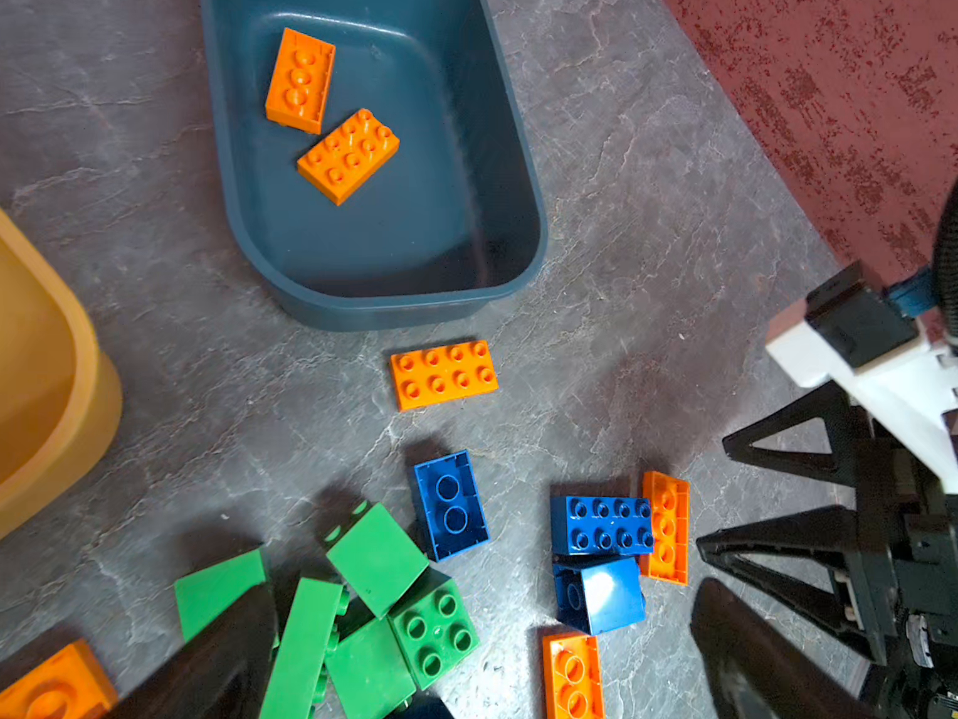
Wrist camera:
- Which way in the image, up or down, should the robot move the blue lego located at (x=599, y=597) to put it at the orange brick located at (x=436, y=375)?
- up
- to avoid bumping into the blue brick located at (x=449, y=511), should the gripper go left or right?
- right
- To narrow the gripper's gap from the green brick located at (x=373, y=556), is a move to the left or to the right needed?
- left
